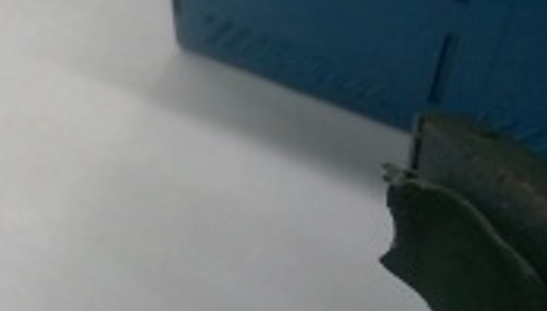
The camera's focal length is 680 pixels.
(1) is point column 444, row 243 nearer to camera compared to point column 36, row 262
True or false?
Solution: True.
(2) Depth to point column 359, row 177, please. [millimetres]
Solution: About 206 mm.
(3) please estimate depth for point column 539, row 73
[millimetres]
Solution: About 178 mm.
(4) Find the real distance, not the image one, between point column 268, row 61 and point column 407, row 92. [millimetres]
Solution: About 43 mm.
(5) the depth at point column 268, row 61 in millimetres?
Solution: About 217 mm.
